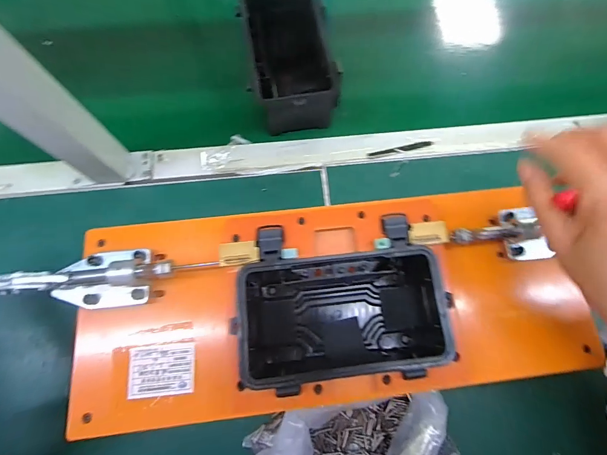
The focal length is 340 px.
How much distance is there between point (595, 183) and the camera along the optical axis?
0.197m

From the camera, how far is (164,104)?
0.707 m

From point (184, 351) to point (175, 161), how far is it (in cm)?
24.3

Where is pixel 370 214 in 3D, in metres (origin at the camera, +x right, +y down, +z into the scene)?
(0.064, -0.012, 0.311)

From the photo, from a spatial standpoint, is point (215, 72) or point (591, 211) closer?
point (591, 211)

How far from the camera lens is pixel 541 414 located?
13.65 inches

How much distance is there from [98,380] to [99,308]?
6.0cm

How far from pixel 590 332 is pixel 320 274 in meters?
0.254

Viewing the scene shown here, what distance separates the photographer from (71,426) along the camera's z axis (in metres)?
0.296

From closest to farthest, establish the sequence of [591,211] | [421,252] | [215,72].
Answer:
1. [591,211]
2. [421,252]
3. [215,72]

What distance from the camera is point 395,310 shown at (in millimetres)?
351

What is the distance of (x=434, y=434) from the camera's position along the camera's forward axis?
303 millimetres

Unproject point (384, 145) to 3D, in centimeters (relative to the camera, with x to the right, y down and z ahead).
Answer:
(11.0, -10.9, 44.1)

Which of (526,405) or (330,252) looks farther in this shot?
(526,405)

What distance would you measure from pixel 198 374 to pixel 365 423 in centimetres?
18.0

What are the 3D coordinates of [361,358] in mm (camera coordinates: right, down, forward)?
(60, 131, 339)

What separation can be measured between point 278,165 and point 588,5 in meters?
0.606

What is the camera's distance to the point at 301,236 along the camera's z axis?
306mm

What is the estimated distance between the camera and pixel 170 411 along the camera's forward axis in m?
0.297

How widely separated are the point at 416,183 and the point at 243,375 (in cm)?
36.5

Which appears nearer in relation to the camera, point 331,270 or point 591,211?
point 591,211

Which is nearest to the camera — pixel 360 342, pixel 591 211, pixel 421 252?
pixel 591 211

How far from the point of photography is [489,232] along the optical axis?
291 mm
